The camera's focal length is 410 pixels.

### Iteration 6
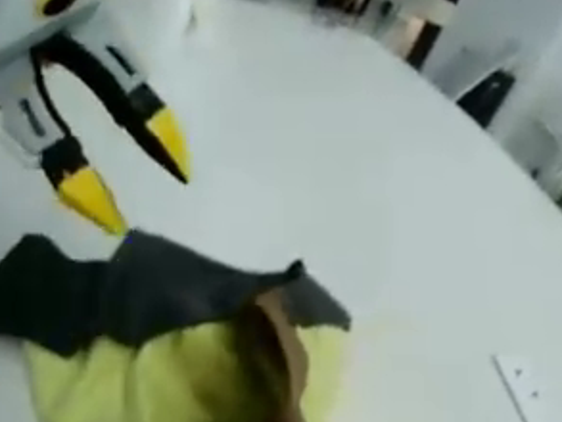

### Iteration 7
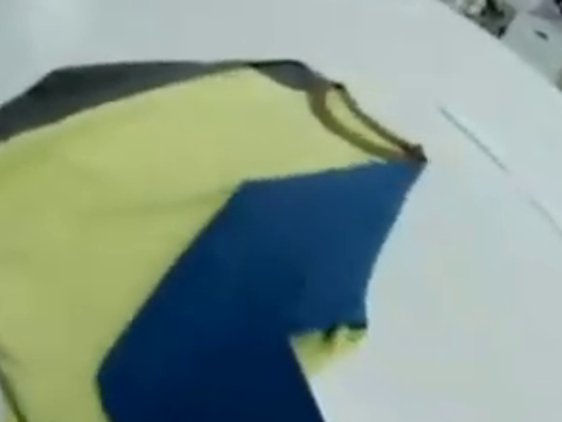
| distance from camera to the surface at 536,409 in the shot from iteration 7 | 23.4 centimeters |
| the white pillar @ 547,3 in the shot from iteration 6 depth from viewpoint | 204.8 centimeters |
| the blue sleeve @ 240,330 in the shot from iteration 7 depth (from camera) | 22.3 centimeters |
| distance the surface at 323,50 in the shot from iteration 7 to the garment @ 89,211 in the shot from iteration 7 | 38.6 centimeters |
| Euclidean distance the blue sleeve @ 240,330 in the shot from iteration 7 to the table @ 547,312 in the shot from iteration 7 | 27.9 centimeters |
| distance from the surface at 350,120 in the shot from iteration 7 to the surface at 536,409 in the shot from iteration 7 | 32.0 centimeters |
